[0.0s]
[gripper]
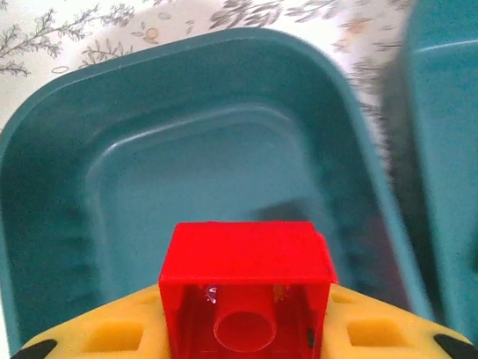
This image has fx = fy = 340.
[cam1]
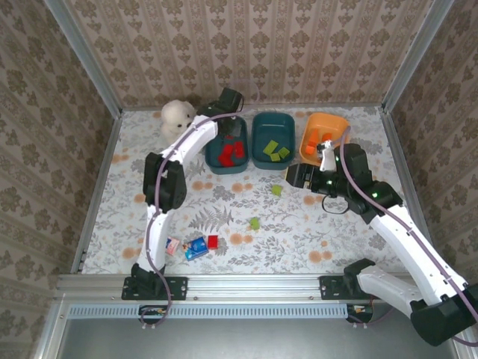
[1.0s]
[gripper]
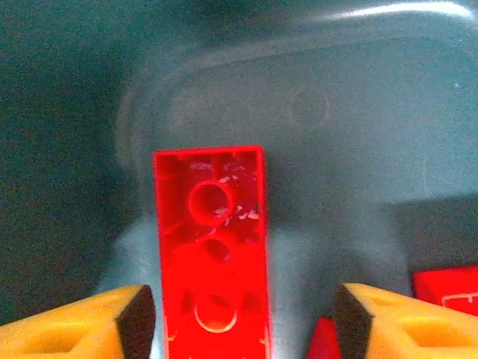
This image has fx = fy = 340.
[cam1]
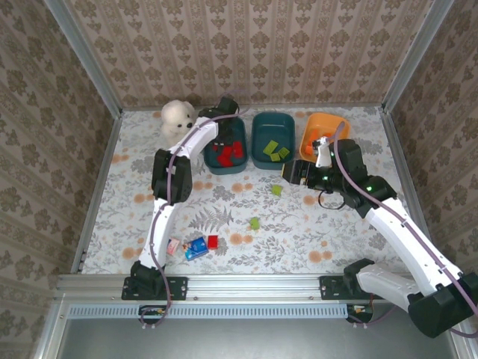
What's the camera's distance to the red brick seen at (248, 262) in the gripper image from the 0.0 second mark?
Estimated at 6.4 cm.
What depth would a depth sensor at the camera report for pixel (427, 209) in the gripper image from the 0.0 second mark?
Roughly 14.2 cm from the viewpoint.
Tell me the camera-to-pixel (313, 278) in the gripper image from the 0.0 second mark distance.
Pixel (313, 278) in the gripper image from the 0.0 second mark sits about 6.1 cm away.
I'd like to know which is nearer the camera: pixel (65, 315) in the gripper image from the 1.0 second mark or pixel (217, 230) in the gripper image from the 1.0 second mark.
Pixel (65, 315) in the gripper image from the 1.0 second mark, it seems.
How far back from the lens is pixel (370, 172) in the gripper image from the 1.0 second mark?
11.3 cm, roughly.
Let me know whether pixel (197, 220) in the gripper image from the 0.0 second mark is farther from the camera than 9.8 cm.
Yes.
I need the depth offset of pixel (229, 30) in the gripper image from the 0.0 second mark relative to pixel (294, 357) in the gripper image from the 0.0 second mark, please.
Something like 7.6 cm.
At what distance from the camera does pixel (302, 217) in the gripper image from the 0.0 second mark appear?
19.9 cm or so.
